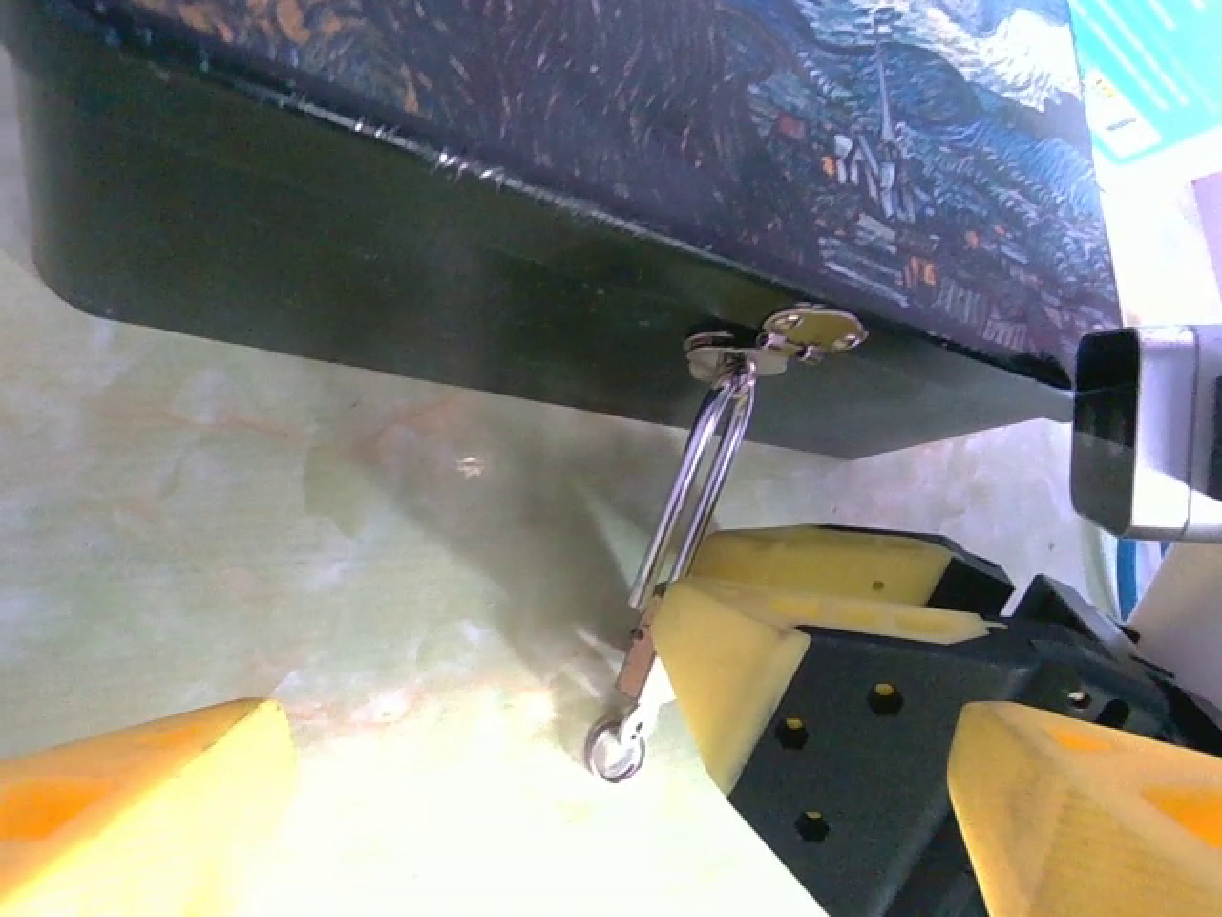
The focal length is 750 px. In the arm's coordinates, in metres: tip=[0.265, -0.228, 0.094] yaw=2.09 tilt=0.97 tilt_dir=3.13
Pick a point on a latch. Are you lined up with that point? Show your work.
Latch: at (774, 344)
Spot straight below the gripper: (394, 682)
Offset right in the picture ≈ 0.041 m
Offset up in the picture ≈ 0.062 m
Picture right, in the arm's axes = (cos(yaw), sin(yaw)) = (cos(2.09), sin(2.09)) = (-0.496, 0.868)
Picture up, in the arm's axes = (-sin(yaw), cos(yaw)) = (-0.868, -0.496)
Move = offset right × picture right + offset up × picture up = 0.041 × (-0.496, 0.868) + 0.062 × (-0.868, -0.496) = (-0.074, 0.005) m
New position = tip + move = (0.265, -0.228) + (-0.074, 0.005) = (0.191, -0.223) m
Length of the move = √((-0.074)² + 0.005²) = 0.074 m
Lined up (within 0.02 m)? 0.074 ≥ 0.02, so no
